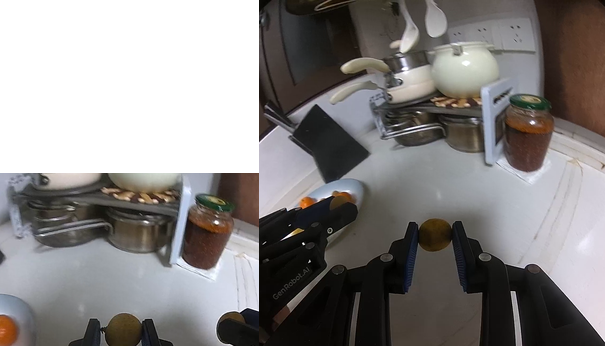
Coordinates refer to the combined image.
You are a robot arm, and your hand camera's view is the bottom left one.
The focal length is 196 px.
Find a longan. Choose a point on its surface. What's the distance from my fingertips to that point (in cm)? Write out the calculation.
Where the fingertips would meet: pixel (120, 326), depth ≈ 13.1 cm
Longan: pixel (123, 332), depth ≈ 11.0 cm
Ahead = object depth − fingertip depth = 11.0 − 13.1 = -2.1 cm
Right of the fingertips ≈ 0.2 cm
Down from the fingertips ≈ -0.2 cm
Distance = √(ahead² + right² + down²) = √((-2.1)² + 0.2² + (-0.2)²) = 2.1 cm
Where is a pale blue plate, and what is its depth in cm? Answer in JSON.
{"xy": [15, 310], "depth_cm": 26.9}
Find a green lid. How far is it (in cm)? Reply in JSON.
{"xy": [214, 202], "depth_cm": 32.0}
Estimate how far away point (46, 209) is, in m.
0.378
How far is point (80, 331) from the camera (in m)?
0.271
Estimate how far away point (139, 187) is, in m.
0.351
